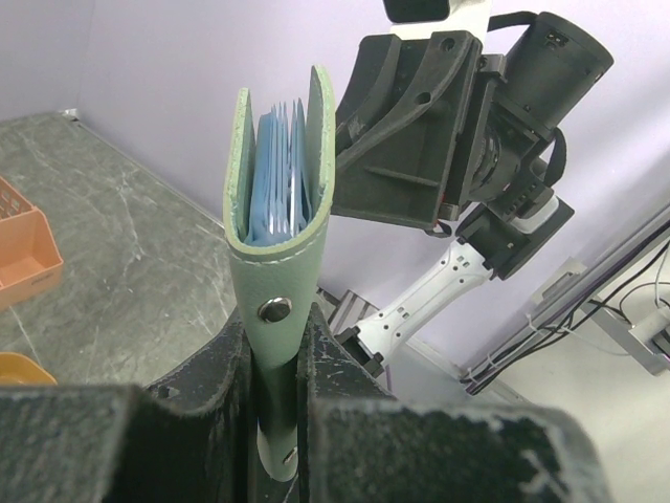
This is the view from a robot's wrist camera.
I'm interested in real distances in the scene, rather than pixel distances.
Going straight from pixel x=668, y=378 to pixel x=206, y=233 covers 979 mm.
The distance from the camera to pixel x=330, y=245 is 900 mm.
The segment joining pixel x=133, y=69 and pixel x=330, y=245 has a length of 520 mm.
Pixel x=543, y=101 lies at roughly 287 mm from the camera.
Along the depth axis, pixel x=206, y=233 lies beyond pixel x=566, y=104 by 558 mm.
